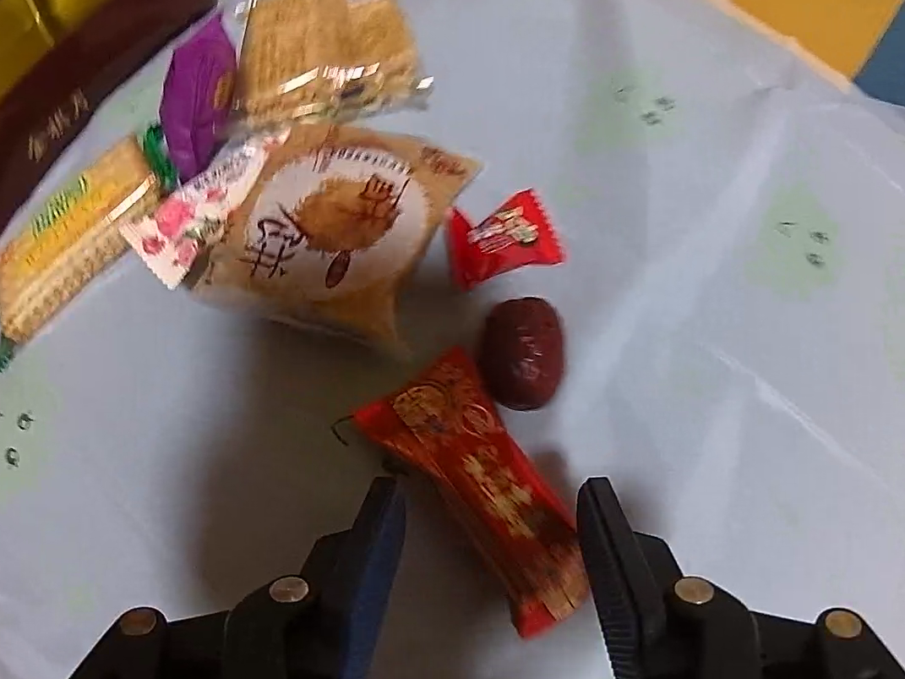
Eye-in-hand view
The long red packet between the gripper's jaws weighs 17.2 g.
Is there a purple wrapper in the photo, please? Yes, there is a purple wrapper.
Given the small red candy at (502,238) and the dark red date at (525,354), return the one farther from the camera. The small red candy.
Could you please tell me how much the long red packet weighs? 17.2 g
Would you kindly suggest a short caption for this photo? Gripper reaching for wrapped snacks
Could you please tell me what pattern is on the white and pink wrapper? Pink flowers
